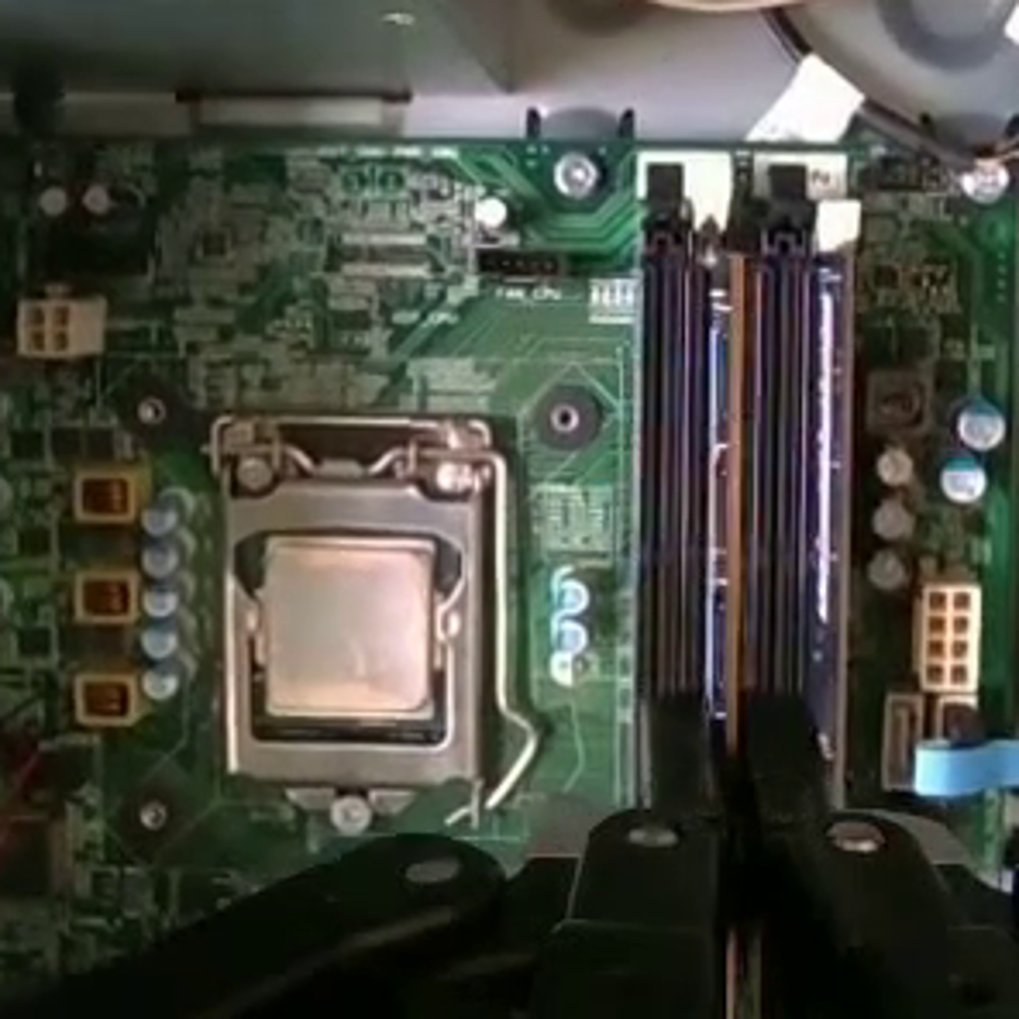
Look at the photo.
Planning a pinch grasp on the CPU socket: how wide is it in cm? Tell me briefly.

Maybe 5 centimeters.

